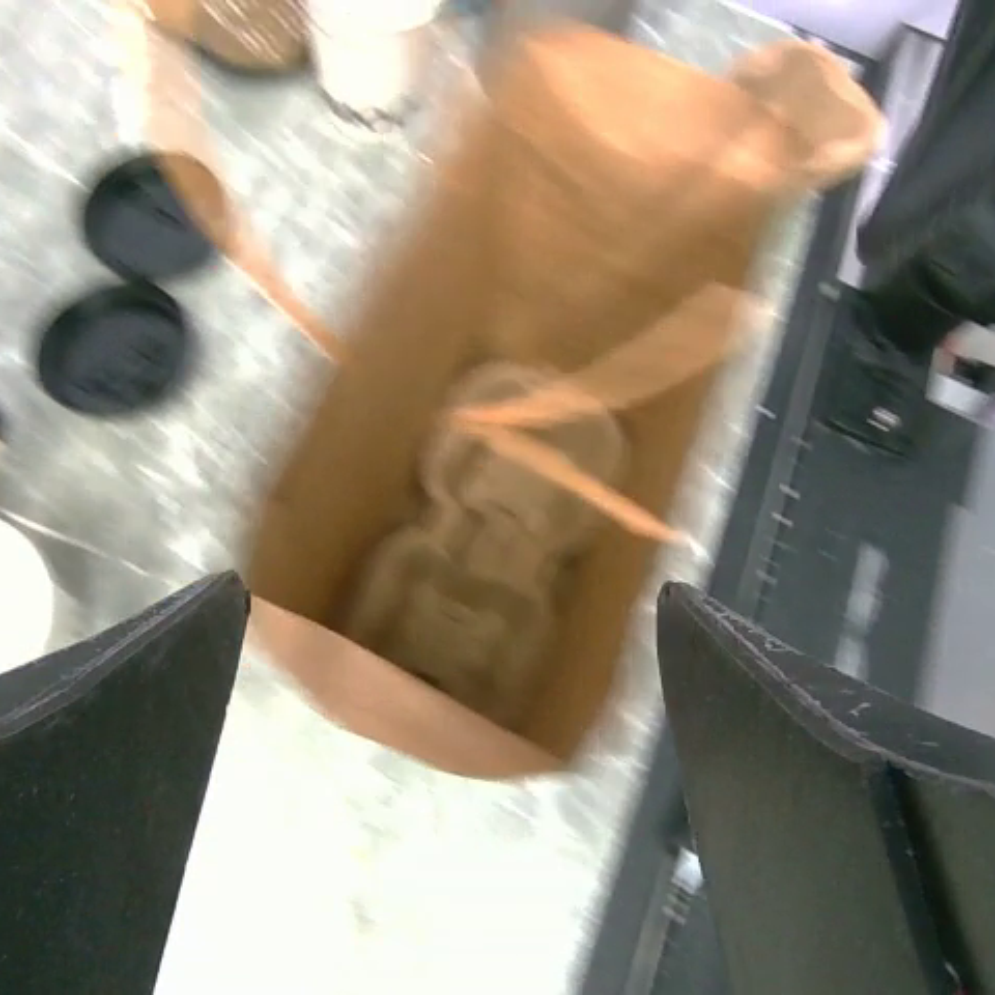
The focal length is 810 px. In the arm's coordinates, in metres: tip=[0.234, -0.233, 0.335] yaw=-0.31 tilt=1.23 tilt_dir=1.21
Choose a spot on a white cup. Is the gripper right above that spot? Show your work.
White cup: pixel (370, 42)
Spot straight below the gripper: (395, 727)
Offset right in the picture ≈ -0.037 m
Offset up in the picture ≈ 0.381 m
Picture right, in the arm's axes = (cos(yaw), sin(yaw)) = (cos(-0.31), sin(-0.31)) = (0.952, -0.305)
Picture up, in the arm's axes = (-sin(yaw), cos(yaw)) = (0.305, 0.952)
Move = offset right × picture right + offset up × picture up = -0.037 × (0.952, -0.305) + 0.381 × (0.305, 0.952) = (0.081, 0.374) m
Target = tip + move = (0.234, -0.233) + (0.081, 0.374) = (0.315, 0.141) m
Distance to move = √(0.081² + 0.374²) = 0.383 m
Lined up (within 0.02 m)? 0.383 ≥ 0.02, so no
